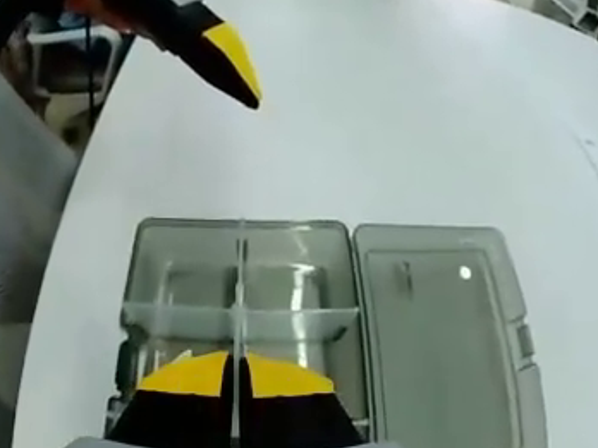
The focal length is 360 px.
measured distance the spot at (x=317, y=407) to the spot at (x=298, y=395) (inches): 0.3
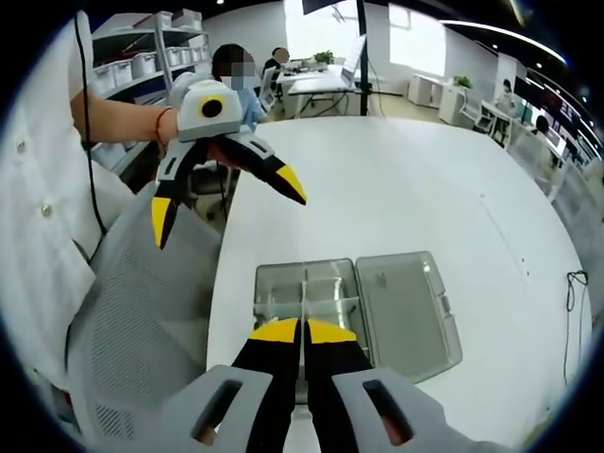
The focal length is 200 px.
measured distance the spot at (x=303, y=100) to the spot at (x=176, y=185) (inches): 82.5
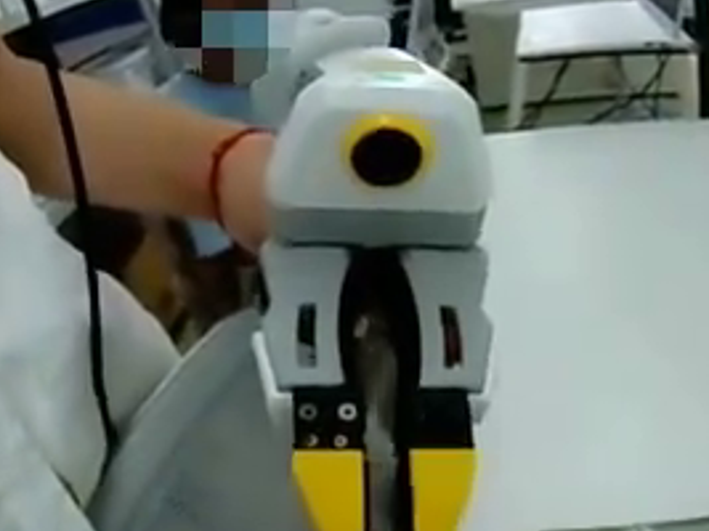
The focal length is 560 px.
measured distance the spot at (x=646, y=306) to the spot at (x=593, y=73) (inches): 110.4
